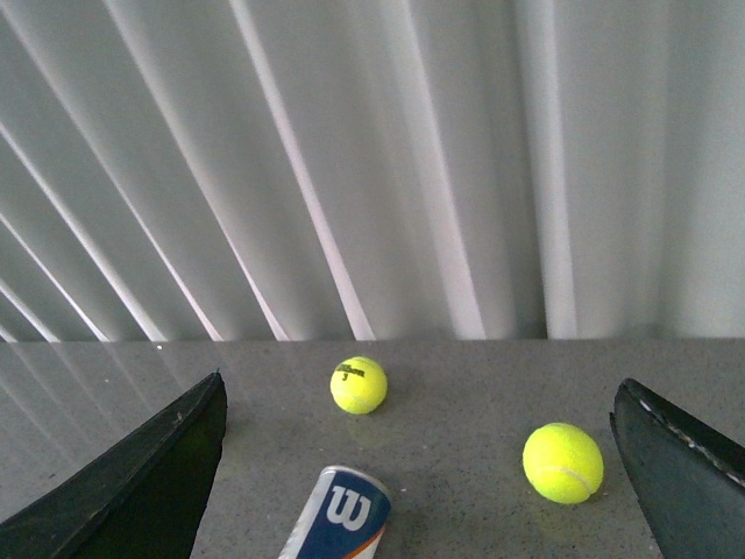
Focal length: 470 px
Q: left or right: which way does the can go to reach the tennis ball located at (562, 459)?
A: Right
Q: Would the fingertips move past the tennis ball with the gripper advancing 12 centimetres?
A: Nope
